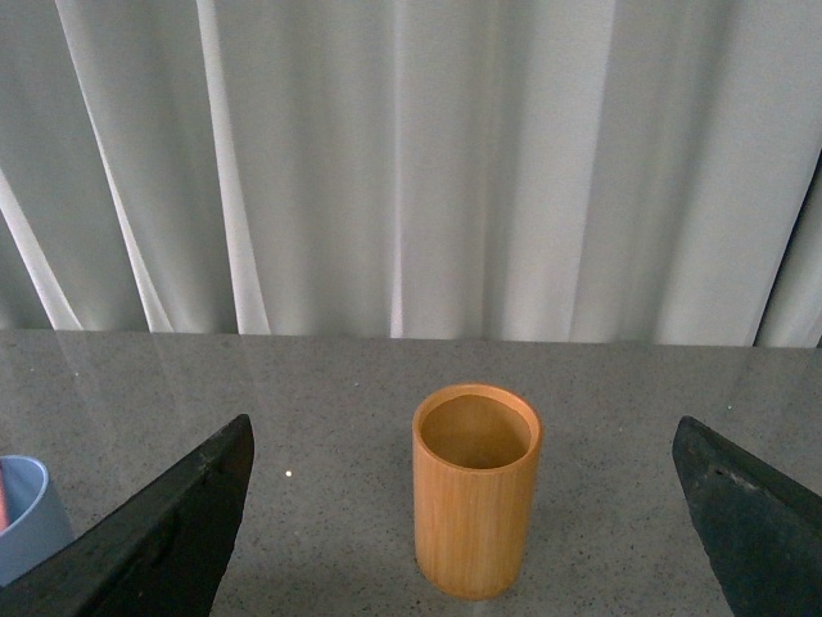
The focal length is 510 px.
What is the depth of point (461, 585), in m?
0.350
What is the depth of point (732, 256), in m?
0.577
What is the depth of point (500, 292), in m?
0.642
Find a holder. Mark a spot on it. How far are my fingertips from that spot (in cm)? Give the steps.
Where the fingertips would meet: at (451, 429), depth ≈ 10.0 cm
Holder: at (474, 489), depth ≈ 30.0 cm
Ahead = object depth - fingertip depth = 30.0 - 10.0 = 20.0 cm
Right of the fingertips ≈ 3.0 cm
Down from the fingertips ≈ 8.0 cm
Straight-line distance = sqrt(ahead^2 + right^2 + down^2) = sqrt(20.0^2 + 3.0^2 + 8.0^2) = 21.7 cm
